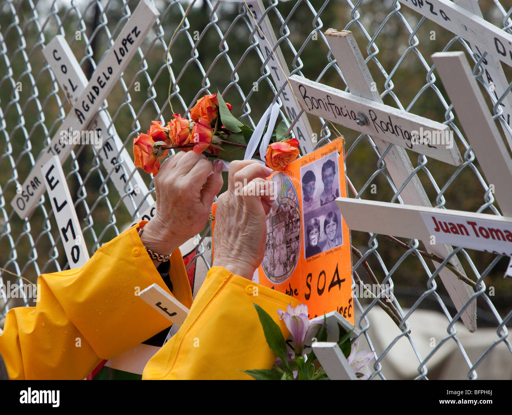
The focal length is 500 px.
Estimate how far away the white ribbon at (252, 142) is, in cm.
123.4
